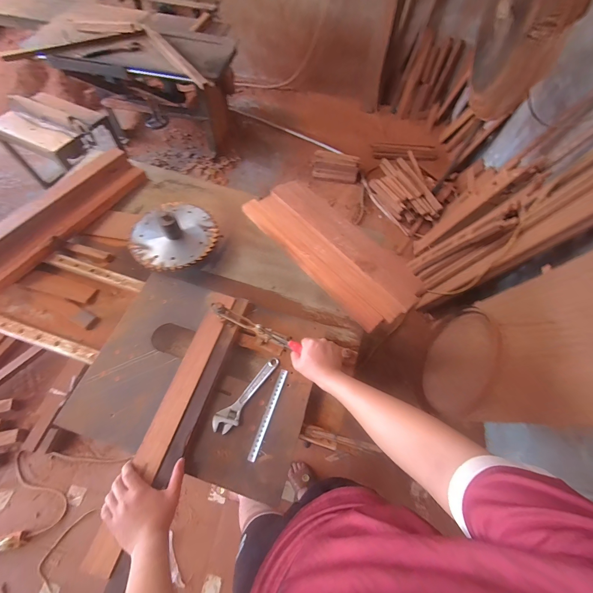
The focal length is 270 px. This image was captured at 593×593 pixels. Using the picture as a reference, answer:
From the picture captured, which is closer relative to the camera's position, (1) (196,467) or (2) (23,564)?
(1) (196,467)

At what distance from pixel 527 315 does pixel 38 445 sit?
2.153 metres

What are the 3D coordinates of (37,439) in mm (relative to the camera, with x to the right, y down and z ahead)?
(-1183, 656, 1256)

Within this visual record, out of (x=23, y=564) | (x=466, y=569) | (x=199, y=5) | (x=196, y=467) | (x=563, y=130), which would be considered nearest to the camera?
(x=466, y=569)

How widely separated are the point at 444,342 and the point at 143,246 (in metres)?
1.395

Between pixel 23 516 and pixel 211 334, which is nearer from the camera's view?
pixel 211 334

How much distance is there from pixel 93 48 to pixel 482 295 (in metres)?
2.577

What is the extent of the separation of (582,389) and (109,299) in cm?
137.1

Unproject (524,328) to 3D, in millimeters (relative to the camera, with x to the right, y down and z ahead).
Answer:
(885, 125, 1064)

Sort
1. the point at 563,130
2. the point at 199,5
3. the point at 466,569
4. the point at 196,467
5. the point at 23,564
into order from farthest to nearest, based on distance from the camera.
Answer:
1. the point at 199,5
2. the point at 563,130
3. the point at 23,564
4. the point at 196,467
5. the point at 466,569

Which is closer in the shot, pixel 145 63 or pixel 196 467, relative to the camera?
pixel 196 467

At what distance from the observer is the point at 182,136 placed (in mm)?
2425

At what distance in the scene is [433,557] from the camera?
28.1 centimetres

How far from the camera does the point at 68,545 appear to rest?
1171 millimetres

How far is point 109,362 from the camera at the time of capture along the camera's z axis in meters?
0.641

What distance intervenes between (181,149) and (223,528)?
2.593 meters

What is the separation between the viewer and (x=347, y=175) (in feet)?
7.296

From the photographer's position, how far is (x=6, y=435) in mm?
1299

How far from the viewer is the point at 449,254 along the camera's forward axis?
1517mm

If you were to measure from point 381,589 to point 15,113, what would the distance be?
8.481 feet

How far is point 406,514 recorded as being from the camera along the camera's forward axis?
0.437 meters

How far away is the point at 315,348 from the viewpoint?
1.863ft

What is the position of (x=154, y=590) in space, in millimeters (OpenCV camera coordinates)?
(-198, 411, 383)
